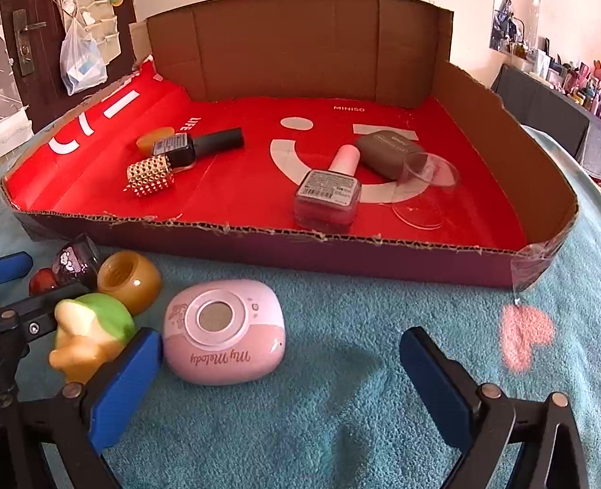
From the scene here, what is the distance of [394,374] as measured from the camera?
10.9 cm

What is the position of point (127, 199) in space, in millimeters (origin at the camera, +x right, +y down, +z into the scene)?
(-128, -34, 185)

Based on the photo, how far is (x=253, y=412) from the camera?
0.099 m

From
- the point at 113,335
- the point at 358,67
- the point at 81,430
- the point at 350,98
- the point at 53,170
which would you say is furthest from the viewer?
the point at 350,98

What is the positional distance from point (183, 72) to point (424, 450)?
415 millimetres

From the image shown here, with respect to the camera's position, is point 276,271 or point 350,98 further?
point 350,98

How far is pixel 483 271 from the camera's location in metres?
0.116

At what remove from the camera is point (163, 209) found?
0.175m

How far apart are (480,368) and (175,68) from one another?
414mm

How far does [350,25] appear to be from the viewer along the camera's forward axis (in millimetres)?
240

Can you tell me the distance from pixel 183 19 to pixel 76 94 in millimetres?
906

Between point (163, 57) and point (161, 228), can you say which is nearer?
point (161, 228)

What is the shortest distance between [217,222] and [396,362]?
12.4 centimetres

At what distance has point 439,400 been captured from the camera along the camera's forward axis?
7.3cm

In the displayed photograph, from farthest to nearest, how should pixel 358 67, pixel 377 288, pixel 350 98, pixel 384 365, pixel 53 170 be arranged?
pixel 350 98 → pixel 358 67 → pixel 53 170 → pixel 377 288 → pixel 384 365

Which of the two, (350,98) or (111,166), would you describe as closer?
(111,166)

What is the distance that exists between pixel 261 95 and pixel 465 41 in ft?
4.269

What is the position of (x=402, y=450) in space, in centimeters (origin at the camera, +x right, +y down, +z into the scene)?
(4.2, 8.0, 8.6)

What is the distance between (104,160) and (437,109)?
0.334m

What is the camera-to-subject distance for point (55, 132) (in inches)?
6.60

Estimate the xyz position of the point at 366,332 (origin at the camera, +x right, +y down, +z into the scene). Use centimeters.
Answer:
(3.0, 4.0, 12.4)

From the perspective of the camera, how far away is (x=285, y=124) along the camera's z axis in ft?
0.852

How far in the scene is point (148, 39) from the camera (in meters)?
0.259
